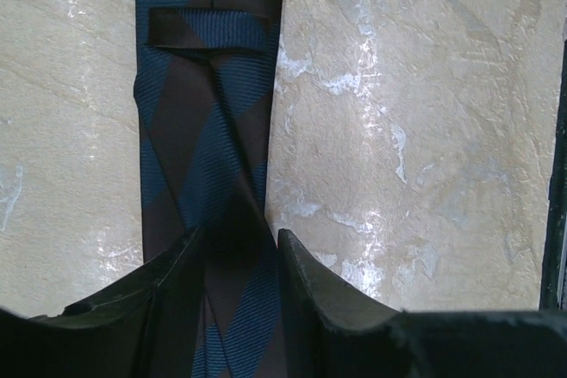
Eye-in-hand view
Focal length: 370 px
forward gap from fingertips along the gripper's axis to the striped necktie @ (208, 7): 0.06 m
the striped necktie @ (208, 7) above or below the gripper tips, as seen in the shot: above
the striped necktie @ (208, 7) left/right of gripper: left
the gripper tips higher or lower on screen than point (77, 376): higher
